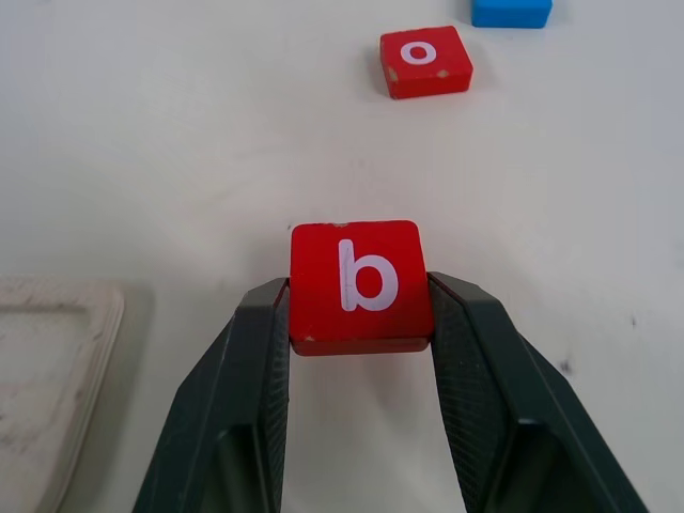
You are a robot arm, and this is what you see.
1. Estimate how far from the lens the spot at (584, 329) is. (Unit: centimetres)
roughly 11.4 centimetres
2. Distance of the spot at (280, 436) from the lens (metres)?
roughly 0.072 metres
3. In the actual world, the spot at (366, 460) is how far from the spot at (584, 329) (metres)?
roughly 0.068 metres
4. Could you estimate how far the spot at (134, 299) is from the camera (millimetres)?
roughly 135 millimetres
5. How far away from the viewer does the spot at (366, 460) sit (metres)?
roughly 0.098 metres
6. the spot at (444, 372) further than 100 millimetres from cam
no
